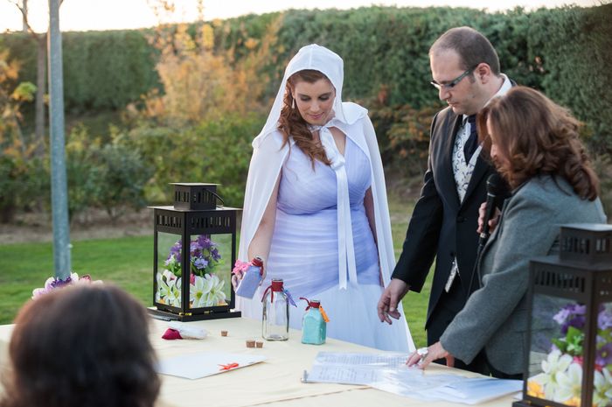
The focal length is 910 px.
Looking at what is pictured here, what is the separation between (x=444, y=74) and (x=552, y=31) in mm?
7382

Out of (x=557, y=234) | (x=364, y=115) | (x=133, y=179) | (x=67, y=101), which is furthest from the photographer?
(x=67, y=101)

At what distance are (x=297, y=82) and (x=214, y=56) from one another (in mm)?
10976

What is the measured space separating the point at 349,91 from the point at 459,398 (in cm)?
1160

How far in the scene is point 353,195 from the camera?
13.2 feet

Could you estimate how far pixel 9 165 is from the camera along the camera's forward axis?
36.5ft

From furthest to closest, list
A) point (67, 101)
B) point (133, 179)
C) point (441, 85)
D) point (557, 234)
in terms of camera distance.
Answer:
point (67, 101) → point (133, 179) → point (441, 85) → point (557, 234)

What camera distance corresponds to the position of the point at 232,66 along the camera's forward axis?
15.3 metres

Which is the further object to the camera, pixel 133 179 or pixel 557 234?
pixel 133 179

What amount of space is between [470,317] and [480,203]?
30.0 inches

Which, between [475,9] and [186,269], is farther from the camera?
[475,9]

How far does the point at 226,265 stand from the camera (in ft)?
12.6

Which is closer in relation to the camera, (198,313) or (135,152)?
(198,313)

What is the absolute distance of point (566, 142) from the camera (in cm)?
257

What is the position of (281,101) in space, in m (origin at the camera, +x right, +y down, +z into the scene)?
(-0.11, -0.45, 4.04)

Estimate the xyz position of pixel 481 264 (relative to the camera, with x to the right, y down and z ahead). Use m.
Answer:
(0.53, 0.19, 2.79)

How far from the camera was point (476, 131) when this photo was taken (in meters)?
3.43

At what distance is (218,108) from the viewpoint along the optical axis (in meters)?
13.5

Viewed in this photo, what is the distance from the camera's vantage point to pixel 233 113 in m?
13.3

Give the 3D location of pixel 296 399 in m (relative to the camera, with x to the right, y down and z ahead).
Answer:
(-0.03, 0.55, 2.56)

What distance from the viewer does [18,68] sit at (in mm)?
15258

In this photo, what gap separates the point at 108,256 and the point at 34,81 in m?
9.11

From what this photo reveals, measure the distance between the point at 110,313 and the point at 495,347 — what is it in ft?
4.94
